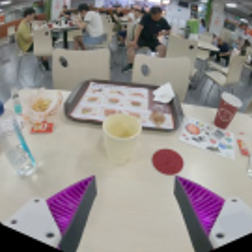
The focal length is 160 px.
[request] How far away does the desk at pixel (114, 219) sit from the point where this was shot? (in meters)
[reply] Approx. 0.308 meters.
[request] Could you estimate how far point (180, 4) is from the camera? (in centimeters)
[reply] Approx. 541.3 centimeters.
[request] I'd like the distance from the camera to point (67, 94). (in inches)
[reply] Approx. 26.0 inches.
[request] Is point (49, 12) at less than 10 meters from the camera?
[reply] Yes.
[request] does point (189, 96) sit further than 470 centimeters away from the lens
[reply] No.
